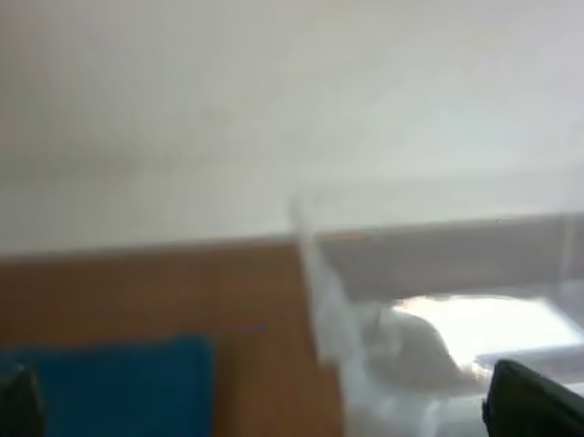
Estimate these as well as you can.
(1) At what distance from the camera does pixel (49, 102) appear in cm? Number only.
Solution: 56.7
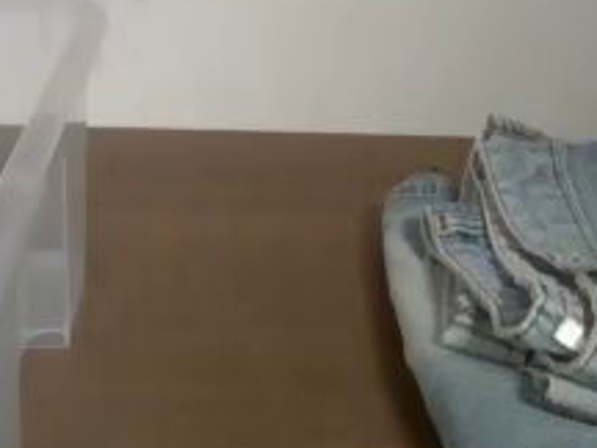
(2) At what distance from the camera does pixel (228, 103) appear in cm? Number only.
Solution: 63.0
